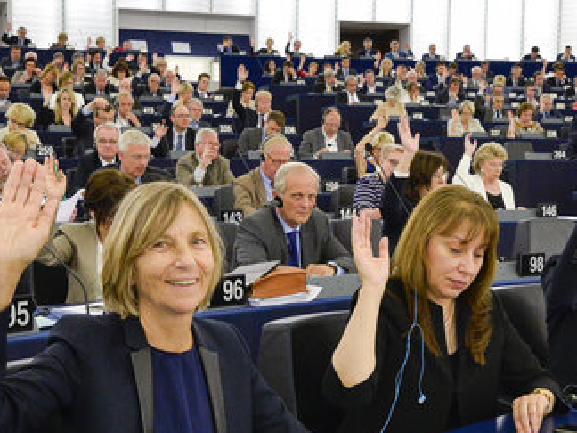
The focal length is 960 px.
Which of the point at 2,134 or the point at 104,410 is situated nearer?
the point at 104,410

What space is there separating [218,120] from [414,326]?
9575 mm

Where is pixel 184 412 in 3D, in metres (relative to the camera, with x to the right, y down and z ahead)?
(-0.18, 0.34, 1.66)

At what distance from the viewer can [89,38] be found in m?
20.4

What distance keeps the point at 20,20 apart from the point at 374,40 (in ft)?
27.1

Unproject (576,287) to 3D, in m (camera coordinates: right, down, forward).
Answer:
(0.78, 0.19, 2.51)

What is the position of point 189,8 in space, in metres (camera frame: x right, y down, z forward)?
(-2.16, -4.63, 21.66)

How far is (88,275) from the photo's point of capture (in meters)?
3.80

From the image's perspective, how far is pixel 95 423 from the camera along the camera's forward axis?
5.23ft

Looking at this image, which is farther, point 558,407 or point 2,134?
point 2,134

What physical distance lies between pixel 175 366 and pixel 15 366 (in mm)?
280

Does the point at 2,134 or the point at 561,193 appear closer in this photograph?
the point at 2,134

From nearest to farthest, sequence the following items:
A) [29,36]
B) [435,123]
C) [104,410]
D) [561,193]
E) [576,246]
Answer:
[104,410]
[576,246]
[561,193]
[435,123]
[29,36]

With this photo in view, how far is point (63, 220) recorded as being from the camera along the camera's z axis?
16.1ft

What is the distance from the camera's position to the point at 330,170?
869cm

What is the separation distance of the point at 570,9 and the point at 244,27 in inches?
311

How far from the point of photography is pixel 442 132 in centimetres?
1147

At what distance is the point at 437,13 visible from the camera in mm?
22476

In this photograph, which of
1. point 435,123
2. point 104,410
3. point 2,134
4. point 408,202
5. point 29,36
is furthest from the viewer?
point 29,36

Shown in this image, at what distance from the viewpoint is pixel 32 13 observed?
20.4 meters

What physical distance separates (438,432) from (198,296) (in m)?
0.75

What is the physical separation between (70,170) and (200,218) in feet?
20.0

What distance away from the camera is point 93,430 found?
1.60 meters
